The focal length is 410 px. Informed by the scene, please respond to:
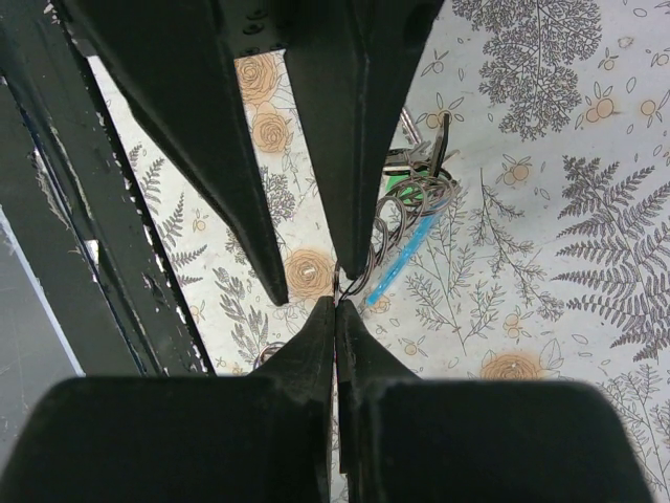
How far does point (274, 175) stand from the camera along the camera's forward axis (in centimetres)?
29.4

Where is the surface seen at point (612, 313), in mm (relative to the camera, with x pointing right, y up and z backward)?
(191, -40, -282)

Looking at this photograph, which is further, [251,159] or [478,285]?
[478,285]

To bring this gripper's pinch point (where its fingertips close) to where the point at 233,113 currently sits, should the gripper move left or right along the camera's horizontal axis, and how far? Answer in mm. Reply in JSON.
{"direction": "left", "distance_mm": 20}

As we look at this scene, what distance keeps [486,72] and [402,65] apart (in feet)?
0.640

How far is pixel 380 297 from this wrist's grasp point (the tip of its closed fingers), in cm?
16.0

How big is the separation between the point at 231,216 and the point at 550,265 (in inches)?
9.83

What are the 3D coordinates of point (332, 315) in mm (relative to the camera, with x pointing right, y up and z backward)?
(-2, -18, -123)

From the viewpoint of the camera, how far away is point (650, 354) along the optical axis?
285mm

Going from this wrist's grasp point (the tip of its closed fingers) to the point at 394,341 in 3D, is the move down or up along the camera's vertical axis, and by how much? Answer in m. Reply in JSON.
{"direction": "down", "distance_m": 0.047}

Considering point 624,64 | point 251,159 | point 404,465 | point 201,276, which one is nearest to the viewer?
point 404,465

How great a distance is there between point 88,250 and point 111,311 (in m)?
0.054

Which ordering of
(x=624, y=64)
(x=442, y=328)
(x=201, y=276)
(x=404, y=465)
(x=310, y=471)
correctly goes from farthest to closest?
(x=201, y=276) > (x=442, y=328) > (x=624, y=64) > (x=310, y=471) > (x=404, y=465)

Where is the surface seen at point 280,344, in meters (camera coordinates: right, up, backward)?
(-0.048, -0.071, -0.332)

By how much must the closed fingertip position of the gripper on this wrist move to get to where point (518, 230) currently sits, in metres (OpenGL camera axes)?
(0.123, 0.036, -0.127)

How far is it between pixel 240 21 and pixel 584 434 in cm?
11.6

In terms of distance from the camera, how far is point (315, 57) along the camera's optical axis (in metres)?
0.103

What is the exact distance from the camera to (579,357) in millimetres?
295

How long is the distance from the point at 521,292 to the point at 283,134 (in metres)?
0.201

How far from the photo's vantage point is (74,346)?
364 millimetres

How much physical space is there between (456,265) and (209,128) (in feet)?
0.784

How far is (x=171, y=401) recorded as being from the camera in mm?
33

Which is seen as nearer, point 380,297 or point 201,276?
point 380,297

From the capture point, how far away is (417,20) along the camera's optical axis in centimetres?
8.2

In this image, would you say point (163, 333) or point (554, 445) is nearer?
point (554, 445)

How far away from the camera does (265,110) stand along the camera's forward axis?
11.10 inches

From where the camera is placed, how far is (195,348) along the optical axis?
347 millimetres
